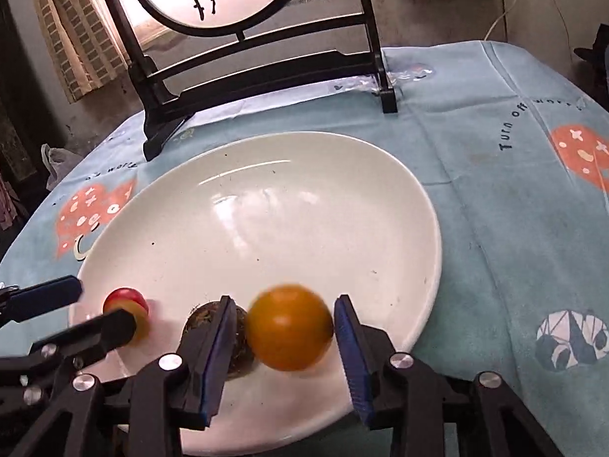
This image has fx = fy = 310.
(1) The round white ceramic plate at (320,210) to the glossy orange-yellow fruit at (290,322), how far?
Solution: Around 126 mm, point to point.
(2) What does the glossy orange-yellow fruit at (290,322) measure across?
Solution: 34 mm
(3) I need to know which is nearer the camera, the glossy orange-yellow fruit at (290,322) or the round white ceramic plate at (320,210).
Solution: The glossy orange-yellow fruit is in front.
